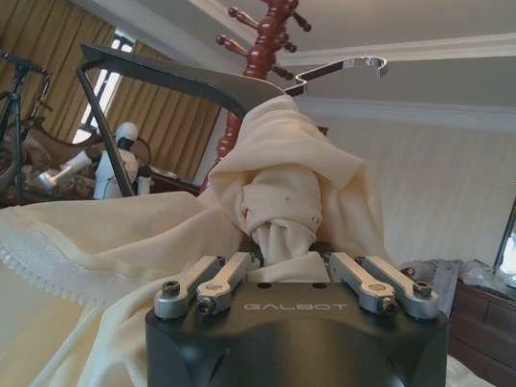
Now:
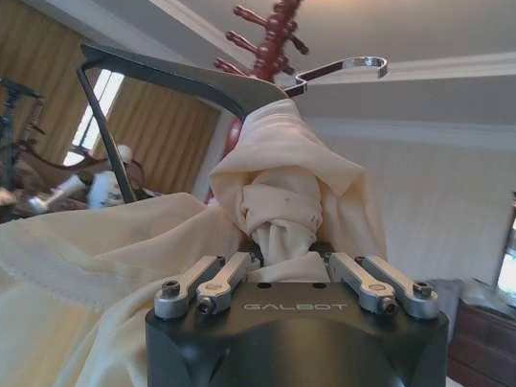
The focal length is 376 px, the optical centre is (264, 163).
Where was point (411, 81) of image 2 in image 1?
[418, 62]
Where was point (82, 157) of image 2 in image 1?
[90, 134]
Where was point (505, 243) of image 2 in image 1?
[509, 227]
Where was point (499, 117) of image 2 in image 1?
[507, 99]
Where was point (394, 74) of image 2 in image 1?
[398, 54]
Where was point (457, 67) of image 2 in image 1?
[466, 47]
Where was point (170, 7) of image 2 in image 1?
out of view
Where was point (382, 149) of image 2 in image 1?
[388, 131]
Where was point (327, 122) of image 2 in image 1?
[334, 102]
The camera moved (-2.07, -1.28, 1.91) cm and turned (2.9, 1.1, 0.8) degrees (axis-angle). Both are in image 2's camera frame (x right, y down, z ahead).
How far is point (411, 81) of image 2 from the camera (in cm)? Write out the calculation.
Same point in image 1: (418, 62)
Lens distortion: small
Corrected for the turn = (418, 62) rotated by (-2.9, -1.1, -0.8) degrees = (407, 81)
Shift in x = 407 - 411 = -4 px, too small to triangulate
Depth by eye ≈ 325.3 cm
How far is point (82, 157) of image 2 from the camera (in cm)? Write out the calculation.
Same point in image 1: (90, 134)
Lens distortion: small
Corrected for the turn = (90, 134) rotated by (-2.9, -1.1, -0.8) degrees = (81, 155)
Shift in y = 155 - 157 = -2 px, too small to triangulate
Depth by eye ≈ 471.1 cm
